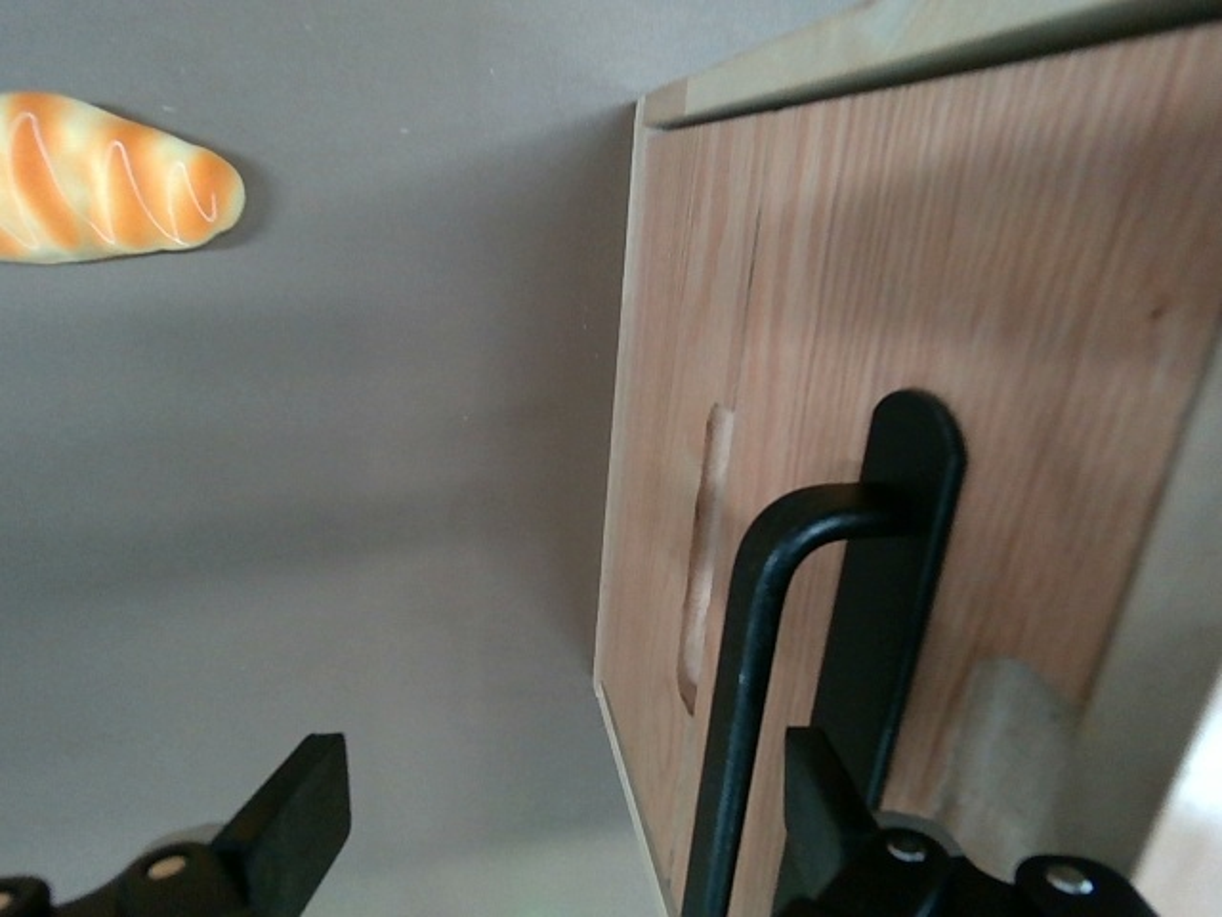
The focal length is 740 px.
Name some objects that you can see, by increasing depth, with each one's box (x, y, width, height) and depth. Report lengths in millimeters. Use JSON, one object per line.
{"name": "wooden cabinet", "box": [596, 25, 626, 892], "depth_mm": 117}
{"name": "toy bread", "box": [0, 92, 244, 172], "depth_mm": 290}

